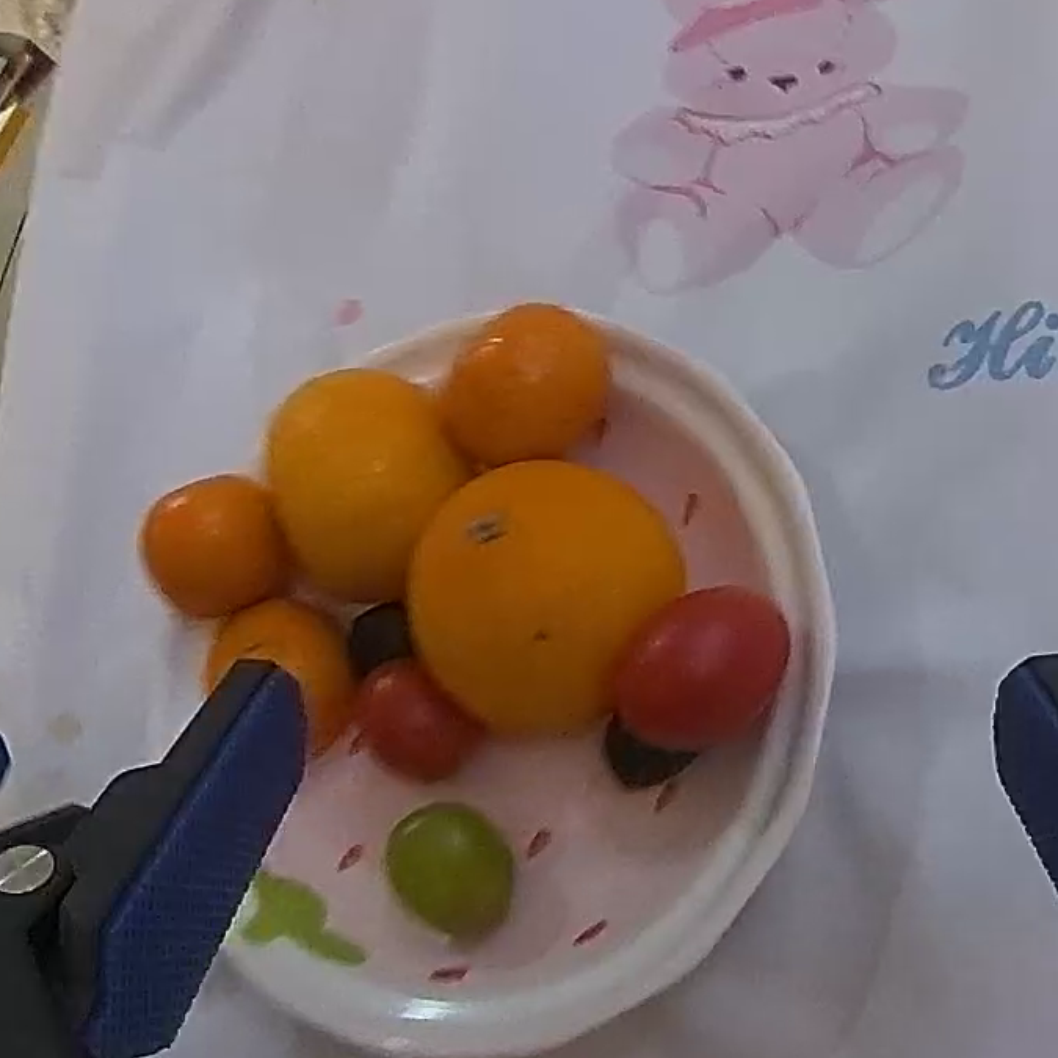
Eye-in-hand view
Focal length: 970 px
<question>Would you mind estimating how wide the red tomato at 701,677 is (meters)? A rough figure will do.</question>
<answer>It's about 0.03 m across.</answer>
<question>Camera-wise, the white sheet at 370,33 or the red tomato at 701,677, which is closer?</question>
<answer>The red tomato sits closer.</answer>
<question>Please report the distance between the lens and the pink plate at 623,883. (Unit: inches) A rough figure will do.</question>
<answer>Roughly 8 in.</answer>
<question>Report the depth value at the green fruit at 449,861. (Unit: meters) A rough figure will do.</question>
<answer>I'd say 0.20 m.</answer>
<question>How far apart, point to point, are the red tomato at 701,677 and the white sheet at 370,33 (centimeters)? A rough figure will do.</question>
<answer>I'd say 31 cm.</answer>
